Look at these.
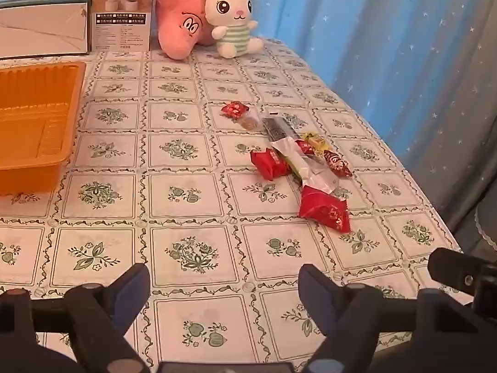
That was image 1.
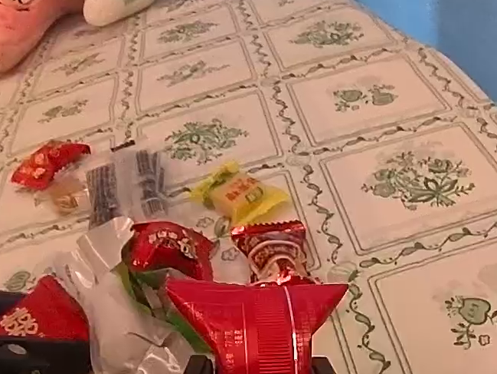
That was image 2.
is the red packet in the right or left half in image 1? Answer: right
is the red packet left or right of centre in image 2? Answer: left
